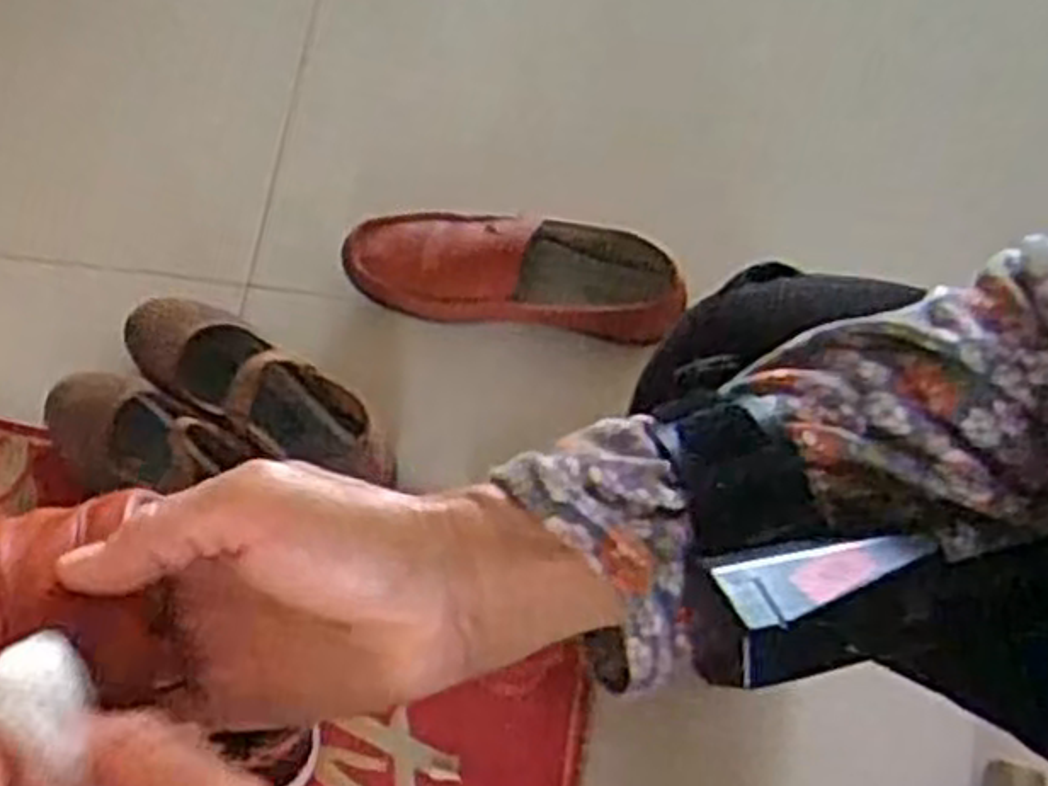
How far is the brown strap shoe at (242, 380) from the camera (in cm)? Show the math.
Edge pixels: (127, 316), (395, 475)
Actual span across the line of sight ≈ 22.9 cm
Span in pixels = √((395 − 127)² + (475 − 316)²) = 312 px
Focal length ≈ 1220 px
Distance = focal length × actual span / span in pixels = 1220 × 22.9 / 312 = 89.5 cm
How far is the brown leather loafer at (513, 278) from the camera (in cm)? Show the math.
Edge pixels: (340, 251), (688, 293)
Actual span across the line of sight ≈ 27.1 cm
Span in pixels = √((688 − 340)² + (293 − 251)²) = 351 px
Distance = focal length × actual span / span in pixels = 1220 × 27.1 / 351 = 94.2 cm
